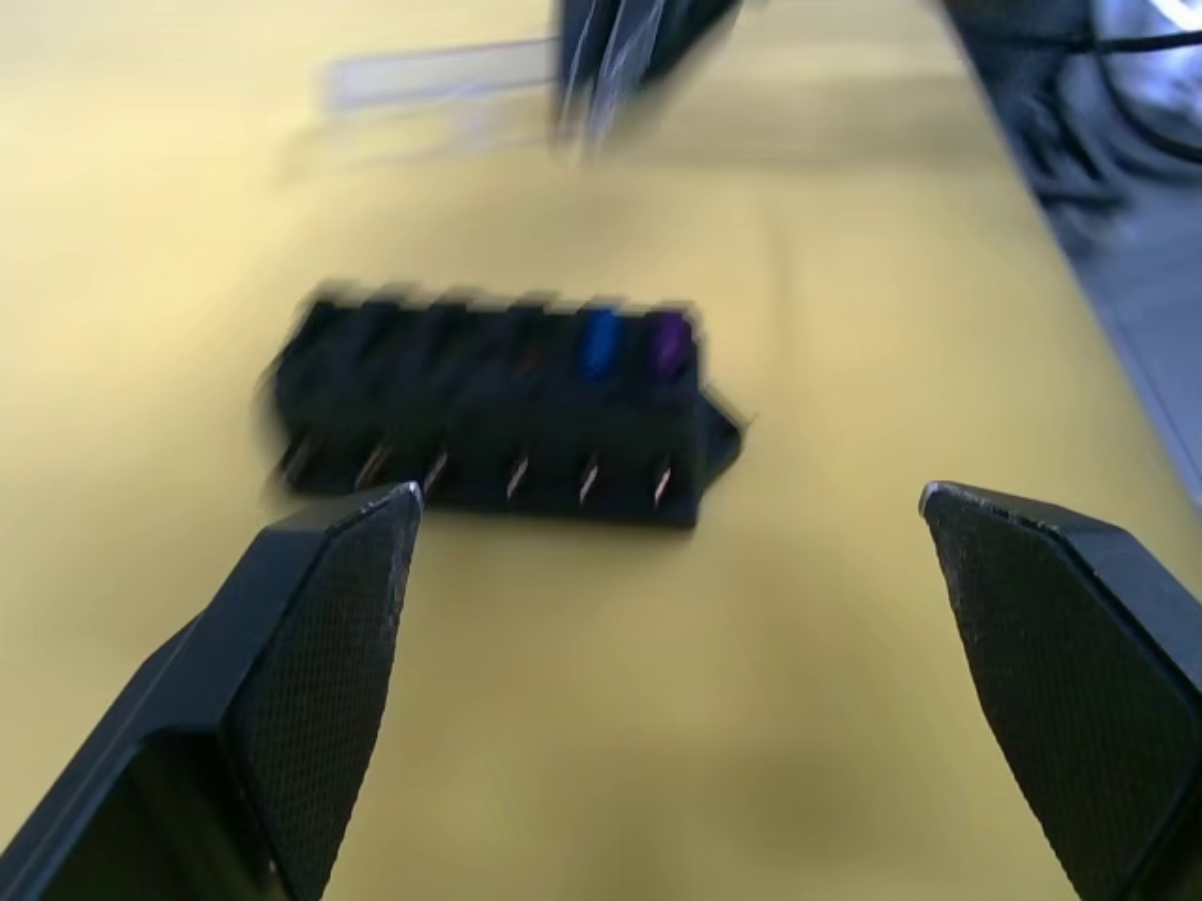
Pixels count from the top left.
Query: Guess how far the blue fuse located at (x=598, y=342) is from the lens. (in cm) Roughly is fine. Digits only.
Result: 15
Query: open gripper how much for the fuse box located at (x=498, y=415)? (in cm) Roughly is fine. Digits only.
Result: 5
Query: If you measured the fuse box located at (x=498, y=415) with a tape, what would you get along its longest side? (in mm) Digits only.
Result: 102
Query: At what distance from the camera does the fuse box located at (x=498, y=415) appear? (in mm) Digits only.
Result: 147
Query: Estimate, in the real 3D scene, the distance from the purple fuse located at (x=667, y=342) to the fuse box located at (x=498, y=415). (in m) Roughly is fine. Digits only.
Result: 0.04
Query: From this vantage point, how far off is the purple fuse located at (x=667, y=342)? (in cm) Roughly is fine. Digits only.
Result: 15
